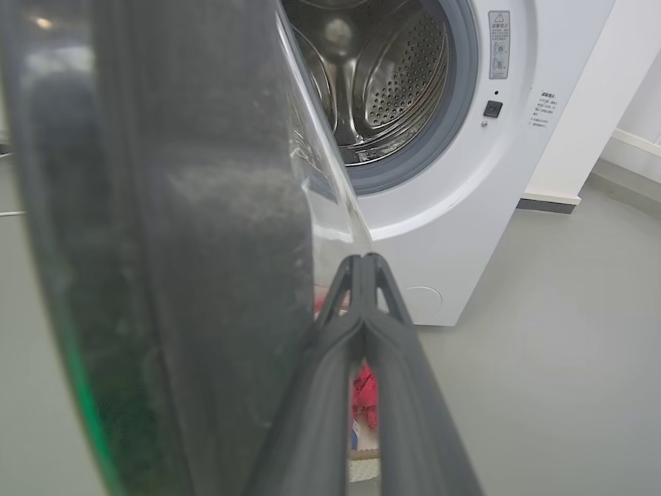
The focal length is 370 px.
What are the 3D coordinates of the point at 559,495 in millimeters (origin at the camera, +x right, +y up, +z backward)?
(365, -400, -543)

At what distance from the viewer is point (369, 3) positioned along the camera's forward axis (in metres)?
0.728

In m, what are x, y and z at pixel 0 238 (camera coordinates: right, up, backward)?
(-0.726, 0.021, -0.877)

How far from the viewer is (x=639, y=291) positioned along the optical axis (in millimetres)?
969

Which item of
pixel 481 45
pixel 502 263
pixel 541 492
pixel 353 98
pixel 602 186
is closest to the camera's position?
pixel 481 45

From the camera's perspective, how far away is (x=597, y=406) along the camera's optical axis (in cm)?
67.2

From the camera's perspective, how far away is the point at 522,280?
95.1 centimetres

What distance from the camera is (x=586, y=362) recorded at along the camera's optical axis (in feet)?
2.476

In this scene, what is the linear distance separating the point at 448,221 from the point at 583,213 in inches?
41.69

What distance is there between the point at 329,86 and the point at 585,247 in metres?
0.963

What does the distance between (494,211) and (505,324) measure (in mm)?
373

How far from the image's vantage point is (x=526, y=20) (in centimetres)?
40.9

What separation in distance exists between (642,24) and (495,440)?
3.824ft

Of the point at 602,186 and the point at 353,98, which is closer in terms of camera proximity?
the point at 353,98

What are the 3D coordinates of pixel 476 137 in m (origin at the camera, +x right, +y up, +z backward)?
(0.211, 0.161, -0.512)

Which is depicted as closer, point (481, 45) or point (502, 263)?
point (481, 45)

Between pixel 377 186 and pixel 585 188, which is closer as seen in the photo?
pixel 377 186

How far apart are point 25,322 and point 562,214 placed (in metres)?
1.539

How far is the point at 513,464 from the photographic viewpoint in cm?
57.8

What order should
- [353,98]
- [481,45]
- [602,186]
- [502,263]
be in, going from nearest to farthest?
[481,45]
[353,98]
[502,263]
[602,186]

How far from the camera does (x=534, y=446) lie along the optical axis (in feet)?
1.980

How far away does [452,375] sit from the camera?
701 mm

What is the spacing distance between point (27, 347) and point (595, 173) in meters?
1.926
